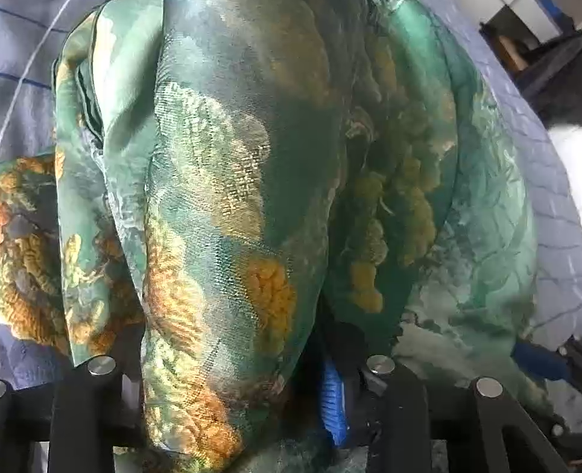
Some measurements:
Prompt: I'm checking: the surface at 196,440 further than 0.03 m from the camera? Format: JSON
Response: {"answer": true}

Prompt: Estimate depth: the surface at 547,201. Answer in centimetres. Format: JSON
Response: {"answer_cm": 48.8}

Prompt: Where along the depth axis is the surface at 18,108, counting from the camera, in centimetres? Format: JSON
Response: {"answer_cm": 13.7}

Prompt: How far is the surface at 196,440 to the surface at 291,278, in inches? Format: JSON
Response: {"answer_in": 1.6}

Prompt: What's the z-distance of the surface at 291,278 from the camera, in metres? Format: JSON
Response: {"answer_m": 0.074}

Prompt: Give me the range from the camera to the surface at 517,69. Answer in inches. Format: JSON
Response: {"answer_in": 64.7}

